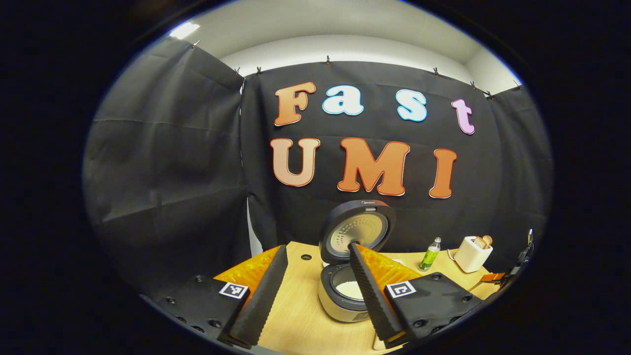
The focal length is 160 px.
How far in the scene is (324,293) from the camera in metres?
0.346

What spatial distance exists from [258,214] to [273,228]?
17.8cm

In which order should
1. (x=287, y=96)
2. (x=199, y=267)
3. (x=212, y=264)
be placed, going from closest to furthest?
(x=199, y=267) → (x=212, y=264) → (x=287, y=96)

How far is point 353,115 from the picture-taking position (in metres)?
0.812

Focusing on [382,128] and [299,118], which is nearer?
[382,128]

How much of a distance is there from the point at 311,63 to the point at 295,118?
532 millimetres

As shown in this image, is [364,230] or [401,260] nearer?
[364,230]

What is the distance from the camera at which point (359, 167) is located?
2.690 feet

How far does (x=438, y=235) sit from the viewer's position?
27.85 inches

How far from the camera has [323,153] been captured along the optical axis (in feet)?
2.868

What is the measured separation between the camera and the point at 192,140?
0.623m

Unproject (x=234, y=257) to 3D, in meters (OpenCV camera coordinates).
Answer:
(-0.580, 0.635, 0.904)

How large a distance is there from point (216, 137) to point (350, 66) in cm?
101.8

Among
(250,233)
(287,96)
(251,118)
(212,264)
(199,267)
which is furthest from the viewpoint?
(250,233)

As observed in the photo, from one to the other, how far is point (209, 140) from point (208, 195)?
359mm

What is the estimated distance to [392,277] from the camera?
0.079m

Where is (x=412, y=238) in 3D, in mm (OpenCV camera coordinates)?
(587, 406, 760)

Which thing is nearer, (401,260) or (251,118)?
(401,260)

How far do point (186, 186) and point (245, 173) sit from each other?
0.491 meters

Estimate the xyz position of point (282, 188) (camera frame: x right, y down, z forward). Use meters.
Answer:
(-0.212, 0.066, 1.012)

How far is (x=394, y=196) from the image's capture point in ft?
2.570

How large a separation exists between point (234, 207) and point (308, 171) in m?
0.569

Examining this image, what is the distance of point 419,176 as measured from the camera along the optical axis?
0.735 meters
